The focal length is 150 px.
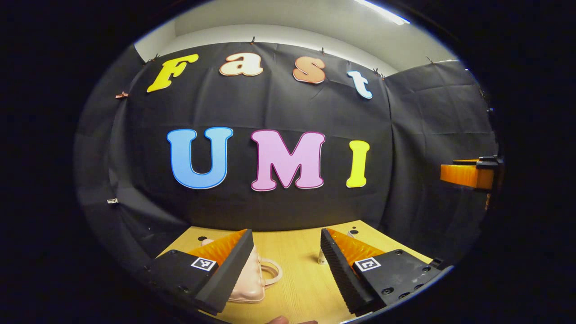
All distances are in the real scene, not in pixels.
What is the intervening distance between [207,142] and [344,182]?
76.0cm

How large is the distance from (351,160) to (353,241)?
74.8 cm

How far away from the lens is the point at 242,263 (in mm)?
89

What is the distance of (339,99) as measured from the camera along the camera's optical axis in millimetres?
742

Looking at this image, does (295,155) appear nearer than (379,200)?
Yes

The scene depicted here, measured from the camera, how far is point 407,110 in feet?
2.456

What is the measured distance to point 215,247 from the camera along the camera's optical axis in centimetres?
8.7

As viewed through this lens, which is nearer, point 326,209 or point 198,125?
point 198,125

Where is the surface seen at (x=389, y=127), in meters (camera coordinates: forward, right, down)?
(0.846, 0.711, -0.308)

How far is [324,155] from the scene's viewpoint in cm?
74.1

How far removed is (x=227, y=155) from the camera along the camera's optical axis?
628 mm

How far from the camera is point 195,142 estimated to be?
1.920ft

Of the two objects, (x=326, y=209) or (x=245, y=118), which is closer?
(x=245, y=118)

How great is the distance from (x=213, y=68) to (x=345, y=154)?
0.955m

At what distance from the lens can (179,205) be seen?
59.9 centimetres

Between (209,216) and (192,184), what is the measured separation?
22.0 centimetres

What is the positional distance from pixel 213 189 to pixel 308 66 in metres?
0.944

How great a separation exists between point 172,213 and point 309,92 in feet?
3.652

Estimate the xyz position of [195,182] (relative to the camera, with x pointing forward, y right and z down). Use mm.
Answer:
(592, -460, 98)

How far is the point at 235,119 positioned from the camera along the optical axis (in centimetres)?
62.2

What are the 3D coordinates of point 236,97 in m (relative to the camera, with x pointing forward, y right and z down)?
(0.611, -0.269, -0.375)
